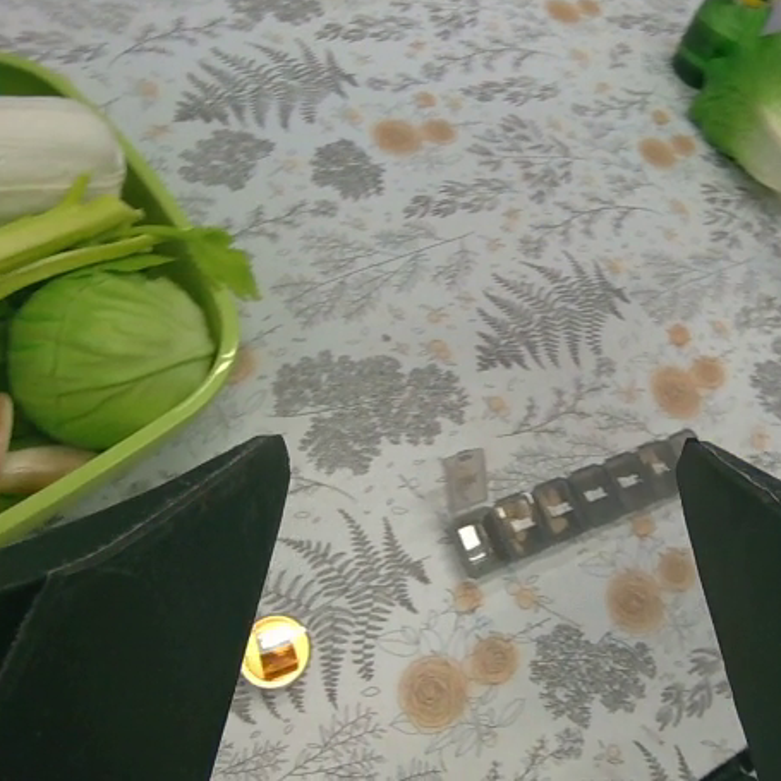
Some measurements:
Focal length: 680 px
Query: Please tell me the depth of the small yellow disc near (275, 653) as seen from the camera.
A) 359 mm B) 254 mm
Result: A)
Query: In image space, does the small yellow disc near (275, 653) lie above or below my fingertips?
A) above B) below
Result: B)
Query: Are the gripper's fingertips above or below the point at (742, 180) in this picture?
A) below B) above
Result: A)
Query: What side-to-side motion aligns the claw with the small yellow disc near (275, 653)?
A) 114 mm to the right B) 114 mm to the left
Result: B)
